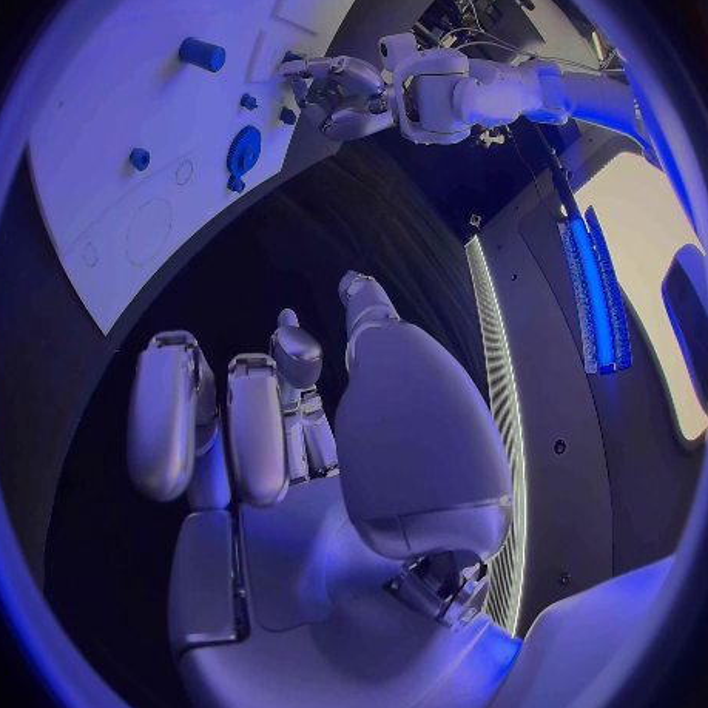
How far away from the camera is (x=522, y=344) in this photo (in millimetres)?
1429

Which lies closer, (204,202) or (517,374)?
(204,202)

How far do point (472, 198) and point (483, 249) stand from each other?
600mm

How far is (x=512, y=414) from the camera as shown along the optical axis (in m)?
1.271

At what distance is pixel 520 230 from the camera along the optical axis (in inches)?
73.21

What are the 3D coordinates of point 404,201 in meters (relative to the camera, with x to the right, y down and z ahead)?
(0.484, -1.137, 1.720)

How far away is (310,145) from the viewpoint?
42.2 cm

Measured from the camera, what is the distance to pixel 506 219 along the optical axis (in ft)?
6.989

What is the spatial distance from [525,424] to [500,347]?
24.81 inches

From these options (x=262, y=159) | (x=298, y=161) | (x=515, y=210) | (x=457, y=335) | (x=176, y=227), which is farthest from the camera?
(x=515, y=210)

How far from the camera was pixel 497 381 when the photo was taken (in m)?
1.496

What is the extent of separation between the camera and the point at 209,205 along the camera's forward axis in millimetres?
222

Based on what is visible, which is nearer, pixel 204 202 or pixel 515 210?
pixel 204 202

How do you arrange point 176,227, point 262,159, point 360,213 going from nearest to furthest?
point 176,227 → point 262,159 → point 360,213

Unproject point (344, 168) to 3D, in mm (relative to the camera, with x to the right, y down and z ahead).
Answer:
(-53, -1009, 1207)

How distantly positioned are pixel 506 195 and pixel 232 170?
133.48 inches

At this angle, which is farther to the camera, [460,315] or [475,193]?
[475,193]

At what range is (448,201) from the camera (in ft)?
8.003

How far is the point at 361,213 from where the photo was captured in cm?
112.6

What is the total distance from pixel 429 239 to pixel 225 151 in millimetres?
1904

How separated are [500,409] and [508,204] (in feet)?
7.960

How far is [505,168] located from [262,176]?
3205mm

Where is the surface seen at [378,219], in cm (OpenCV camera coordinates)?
(16.4, -69.4, 124.0)
